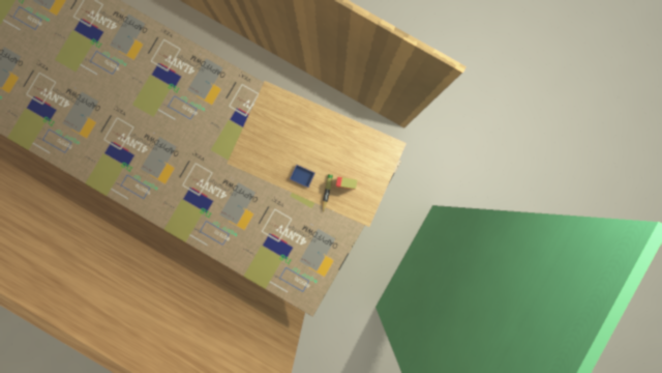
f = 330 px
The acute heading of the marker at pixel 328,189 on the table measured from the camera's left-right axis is 79 degrees.
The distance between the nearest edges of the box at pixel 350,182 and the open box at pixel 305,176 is 7.5 cm.
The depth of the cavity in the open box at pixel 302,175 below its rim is 1.8 cm.
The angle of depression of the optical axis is 88 degrees.
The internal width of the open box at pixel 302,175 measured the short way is 4.9 cm.
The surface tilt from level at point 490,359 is 90 degrees.
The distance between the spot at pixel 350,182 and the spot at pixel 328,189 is 9.8 cm.
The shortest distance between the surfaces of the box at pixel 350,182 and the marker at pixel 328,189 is 1.5 cm.
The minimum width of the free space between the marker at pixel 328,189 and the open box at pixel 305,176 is 4.1 cm.
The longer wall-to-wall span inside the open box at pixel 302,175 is 6.2 cm.
